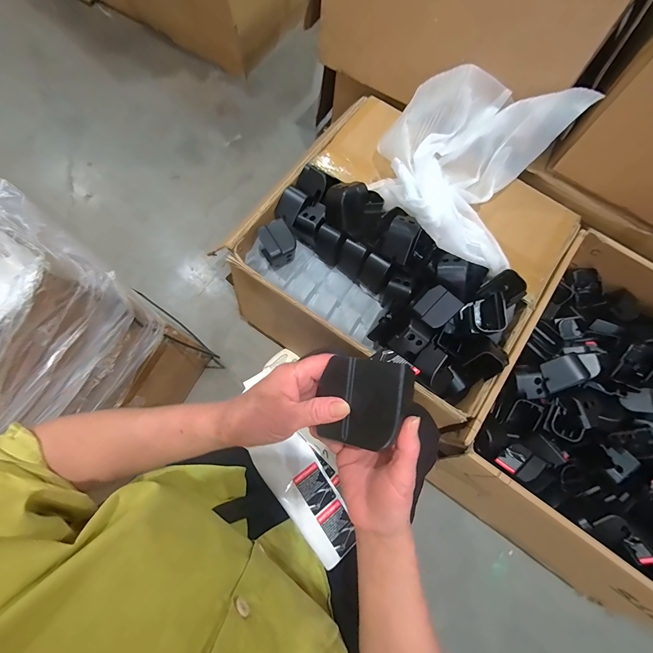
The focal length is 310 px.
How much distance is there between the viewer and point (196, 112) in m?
1.097

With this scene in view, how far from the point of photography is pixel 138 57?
1270 mm

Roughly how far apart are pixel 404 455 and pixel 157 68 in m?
1.706

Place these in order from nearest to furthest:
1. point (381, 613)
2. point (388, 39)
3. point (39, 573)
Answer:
point (39, 573) < point (381, 613) < point (388, 39)

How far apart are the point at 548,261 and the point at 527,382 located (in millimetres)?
262

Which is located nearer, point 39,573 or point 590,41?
point 39,573

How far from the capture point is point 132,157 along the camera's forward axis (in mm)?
1112

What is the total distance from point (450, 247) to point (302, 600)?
52.2cm

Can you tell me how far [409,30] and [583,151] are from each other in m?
0.437

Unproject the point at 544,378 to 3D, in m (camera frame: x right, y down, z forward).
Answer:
(0.420, 0.101, 0.592)

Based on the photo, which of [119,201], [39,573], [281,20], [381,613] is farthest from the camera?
[281,20]

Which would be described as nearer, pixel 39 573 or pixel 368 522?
pixel 39 573

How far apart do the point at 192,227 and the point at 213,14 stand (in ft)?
2.426

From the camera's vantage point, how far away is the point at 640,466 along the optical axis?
60.6 cm

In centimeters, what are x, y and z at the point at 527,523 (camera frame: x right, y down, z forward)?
(50.0, 49.0, 76.5)

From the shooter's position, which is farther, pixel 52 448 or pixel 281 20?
pixel 281 20

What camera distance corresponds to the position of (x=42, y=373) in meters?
0.354

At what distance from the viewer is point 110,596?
178 mm

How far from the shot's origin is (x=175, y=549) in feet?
0.721

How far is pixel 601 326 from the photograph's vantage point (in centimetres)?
76.7

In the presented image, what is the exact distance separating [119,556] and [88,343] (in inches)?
12.33

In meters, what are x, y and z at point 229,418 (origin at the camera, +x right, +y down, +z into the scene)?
(-0.078, 0.075, 0.248)

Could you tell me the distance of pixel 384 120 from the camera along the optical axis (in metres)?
0.747
